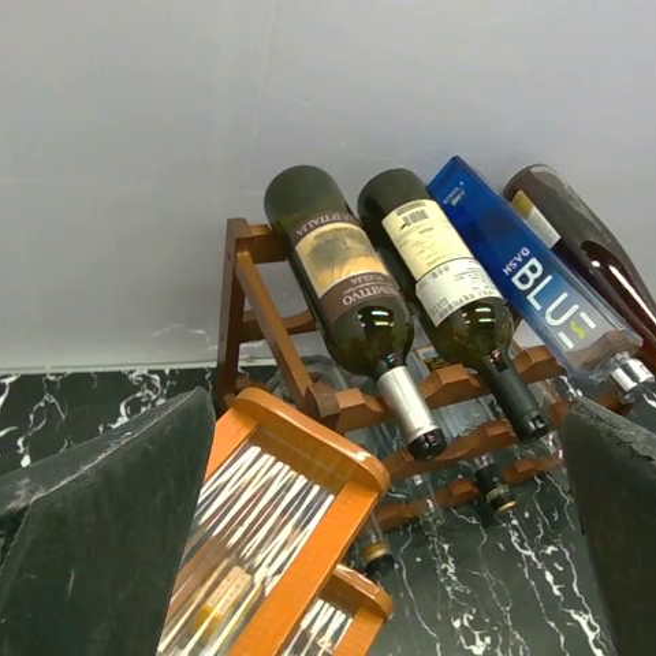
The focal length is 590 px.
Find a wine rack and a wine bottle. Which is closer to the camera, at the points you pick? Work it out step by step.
Wine rack: pixel (345, 409), depth ≈ 42.8 cm
Wine bottle: pixel (465, 315), depth ≈ 49.7 cm
Comparison: 42.8 < 49.7
Answer: wine rack
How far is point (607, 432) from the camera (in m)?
0.12
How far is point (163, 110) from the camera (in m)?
0.55
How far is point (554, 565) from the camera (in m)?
0.67
